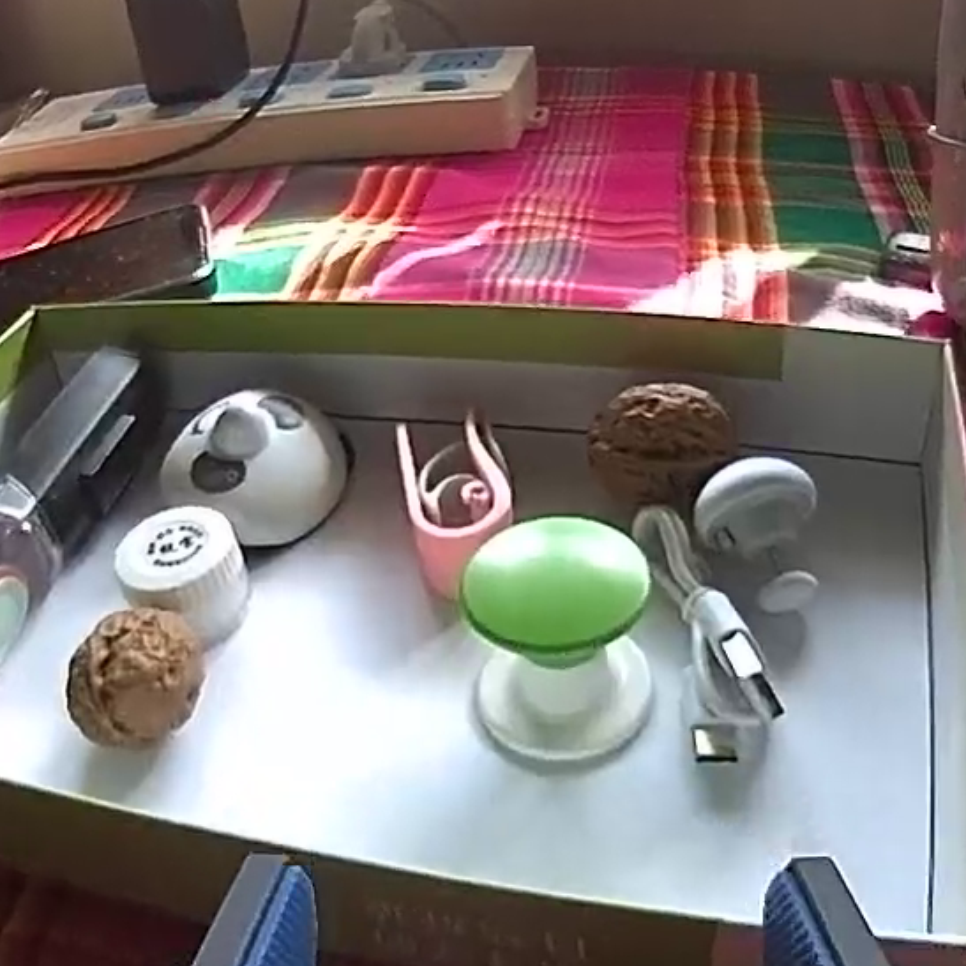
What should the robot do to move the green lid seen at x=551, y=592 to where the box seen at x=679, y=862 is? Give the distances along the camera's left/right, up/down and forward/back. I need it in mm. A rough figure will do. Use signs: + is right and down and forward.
(21, 45, -3)
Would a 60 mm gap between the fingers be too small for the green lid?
No
